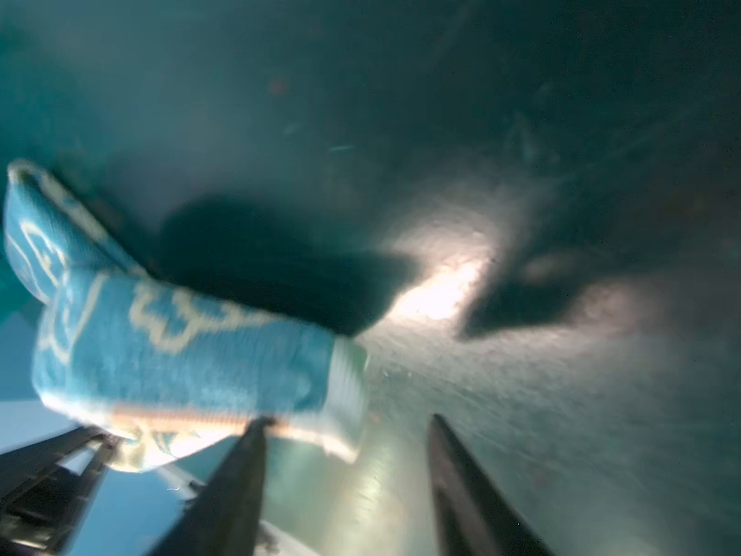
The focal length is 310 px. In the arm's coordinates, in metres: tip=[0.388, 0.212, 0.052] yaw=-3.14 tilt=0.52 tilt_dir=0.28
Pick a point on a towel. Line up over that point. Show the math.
Towel: pixel (163, 363)
Spot straight below the gripper: (360, 392)
Error right in the image ≈ -0.064 m
Error up in the image ≈ 0.004 m
Image right, in the arm's axes = (cos(yaw), sin(yaw)) = (cos(-3.14), sin(-3.14)) = (-1.000, -0.002)
Image up, in the arm's axes = (-sin(yaw), cos(yaw)) = (0.002, -1.000)
Move = error right × image right + error up × image up = -0.064 × (-1.000, -0.002) + 0.004 × (0.002, -1.000) = (0.064, -0.004) m
Goal = tip + move = (0.388, 0.212) + (0.064, -0.004) = (0.452, 0.208) m
Distance to move = √(0.064² + (-0.004)²) = 0.064 m
Lined up before the move (within 0.02 m)? 0.064 ≥ 0.02, so no
